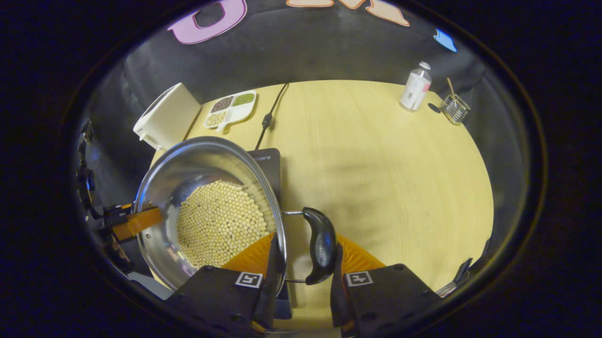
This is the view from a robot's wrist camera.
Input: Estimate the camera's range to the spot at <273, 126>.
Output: 0.296 m or so.
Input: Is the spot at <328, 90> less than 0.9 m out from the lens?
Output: Yep
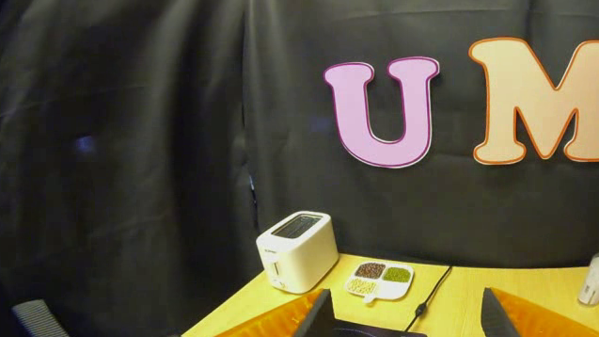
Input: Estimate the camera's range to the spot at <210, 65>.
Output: 0.889 m or so.
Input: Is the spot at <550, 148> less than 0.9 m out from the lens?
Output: Yep
